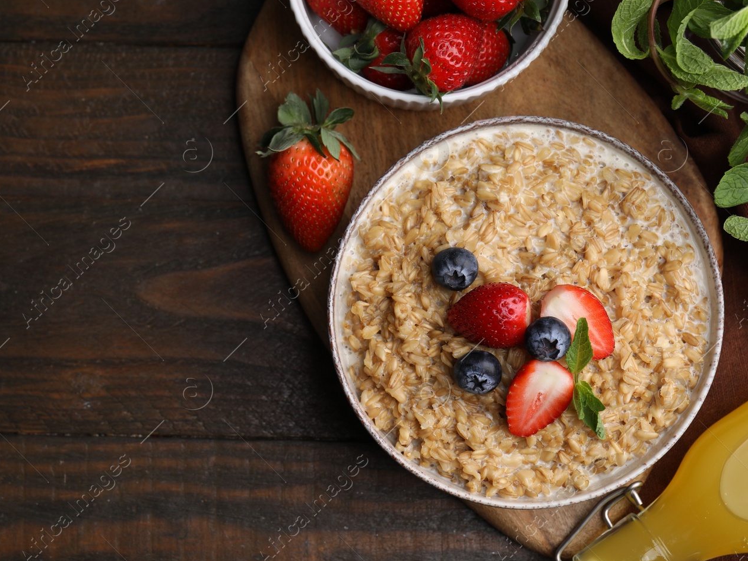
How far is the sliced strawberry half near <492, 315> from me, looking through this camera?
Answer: roughly 39.7 centimeters
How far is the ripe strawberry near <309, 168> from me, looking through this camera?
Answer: roughly 44.6 centimeters
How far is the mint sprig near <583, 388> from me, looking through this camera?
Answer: roughly 40.5 centimeters
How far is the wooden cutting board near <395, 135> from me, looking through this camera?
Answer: roughly 46.9 centimeters
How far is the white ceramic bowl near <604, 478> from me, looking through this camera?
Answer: roughly 43.6 centimeters
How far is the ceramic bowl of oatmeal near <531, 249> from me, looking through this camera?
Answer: roughly 41.9 centimeters
